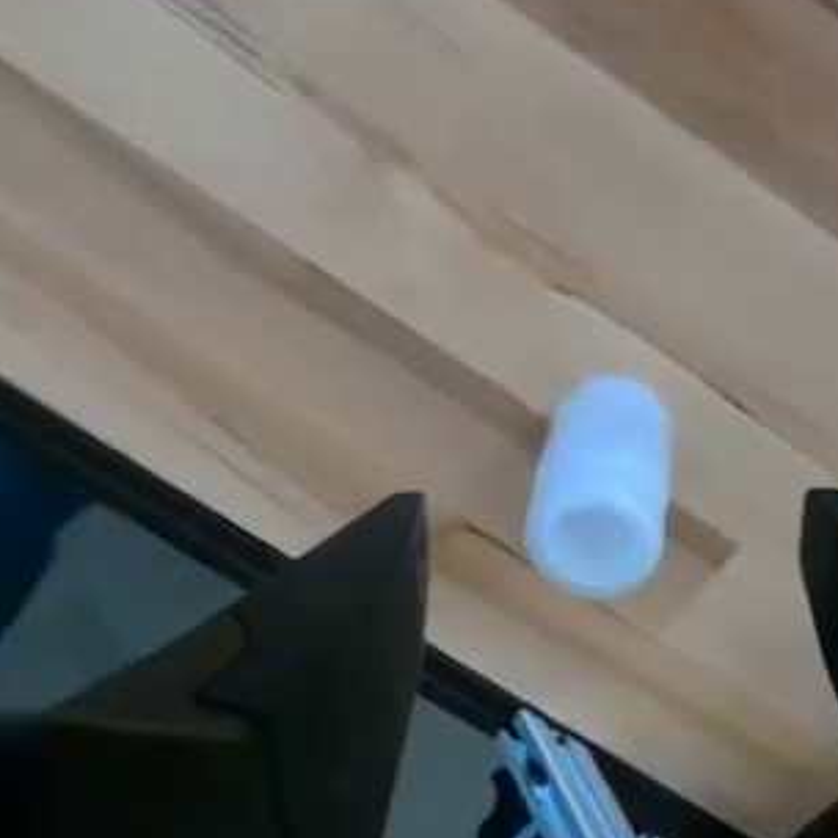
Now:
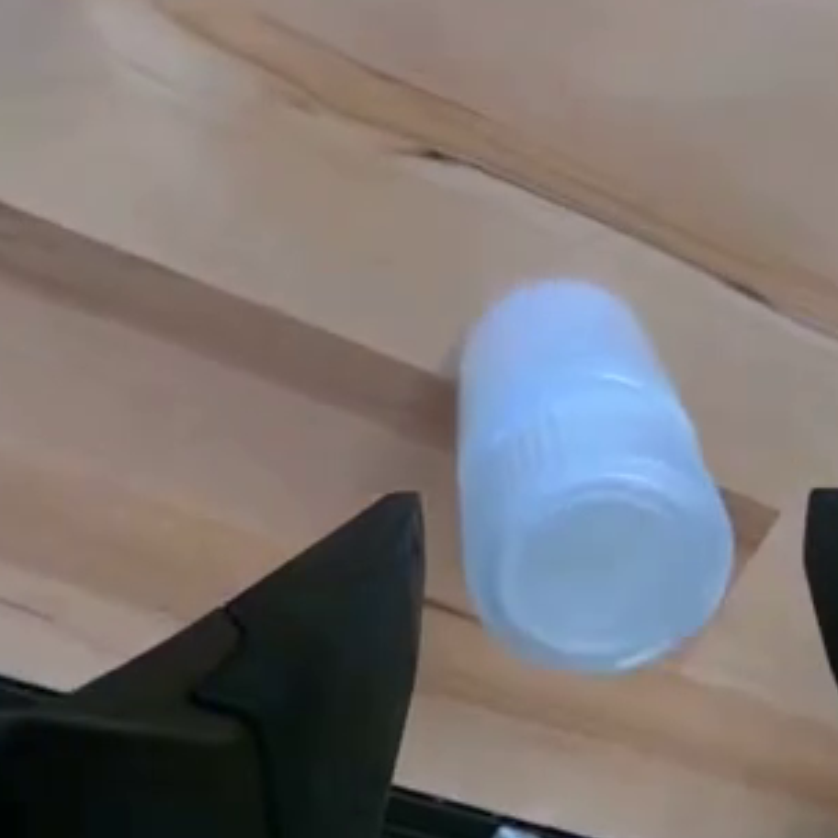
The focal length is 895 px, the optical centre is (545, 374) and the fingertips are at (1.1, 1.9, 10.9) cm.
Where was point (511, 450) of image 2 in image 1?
[565, 468]
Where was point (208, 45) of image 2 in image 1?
[446, 207]
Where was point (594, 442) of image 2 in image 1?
[603, 474]
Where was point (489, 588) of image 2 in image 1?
[537, 543]
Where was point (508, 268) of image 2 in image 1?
[595, 362]
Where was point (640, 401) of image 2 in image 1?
[636, 457]
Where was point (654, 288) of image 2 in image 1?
[677, 390]
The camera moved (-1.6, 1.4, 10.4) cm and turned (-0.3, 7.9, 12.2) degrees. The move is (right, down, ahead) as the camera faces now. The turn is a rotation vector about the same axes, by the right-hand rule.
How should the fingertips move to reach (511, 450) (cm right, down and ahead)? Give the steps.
In image 1: (565, 468)
Lens distortion: small
Without the rotation = (565, 468) rotated by (0.3, -7.9, -12.2) degrees = (461, 471)
Shift in x = 461 - 511 = -50 px
Pixels from centre = 461 - 545 = -84 px
Depth = (focal length * move right - pixels from centre * move ahead) / shift = (895 * (-1.6) - (-84) * 10.4) / (-50) = (-1432 - (-873.6)) / (-50) = -558.4 / (-50) = 11.2 cm
Right of the camera = (x - centre x) * depth / focal length = (511 - 545) * 11.2 / 895 = -0.4 cm
Down from the camera = (y - centre y) * depth / focal length = (450 - 374) * 11.2 / 895 = 1.0 cm
From the fingertips = (right, down, depth) - fingertips = (-0.4, 1.0, 11.2) - (1.1, 1.9, 10.9) = (-1.5, -0.9, 0.3) cm
Between the fingers? yes
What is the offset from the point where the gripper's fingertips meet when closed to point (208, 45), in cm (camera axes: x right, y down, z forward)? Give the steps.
In image 1: (446, 207)
Lens distortion: small
Without the rotation = (446, 207) rotated by (0.3, -7.9, -12.2) degrees = (284, 236)
Shift in y = 236 - 45 = 191 px
Pixels from centre = 236 - 374 = -138 px
Depth = (focal length * move down - pixels from centre * move ahead) / shift = (895 * 1.4 - (-138) * 10.4) / 191 = (1253 - (-1435.2)) / 191 = 2688.2 / 191 = 14.1 cm
Right of the camera = (x - centre x) * depth / focal length = (208 - 545) * 14.1 / 895 = -5.3 cm
Down from the camera = (y - centre y) * depth / focal length = (45 - 374) * 14.1 / 895 = -5.2 cm
From the fingertips = (right, down, depth) - fingertips = (-5.3, -5.2, 14.1) - (1.1, 1.9, 10.9) = (-6.4, -7.1, 3.2) cm
Between the fingers? no
